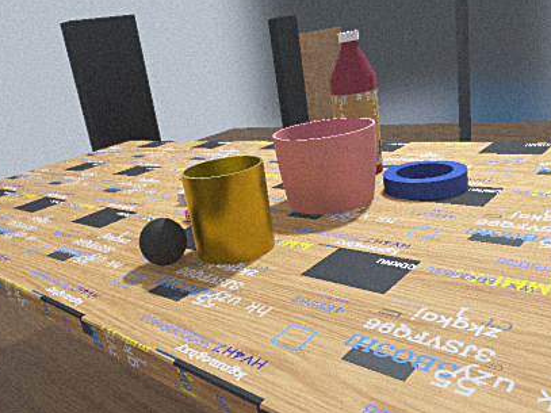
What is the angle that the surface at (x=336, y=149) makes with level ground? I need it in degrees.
88
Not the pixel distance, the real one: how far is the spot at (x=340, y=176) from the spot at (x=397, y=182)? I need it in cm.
8.8
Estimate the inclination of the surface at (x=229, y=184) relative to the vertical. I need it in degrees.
0
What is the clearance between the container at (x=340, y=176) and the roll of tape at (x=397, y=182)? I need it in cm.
1.2
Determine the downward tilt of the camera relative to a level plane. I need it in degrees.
18
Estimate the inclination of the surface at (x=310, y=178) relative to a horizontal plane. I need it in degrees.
85
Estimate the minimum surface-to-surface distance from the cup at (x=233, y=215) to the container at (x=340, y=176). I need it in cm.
7.1
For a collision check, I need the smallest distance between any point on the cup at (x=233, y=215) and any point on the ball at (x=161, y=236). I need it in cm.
0.8
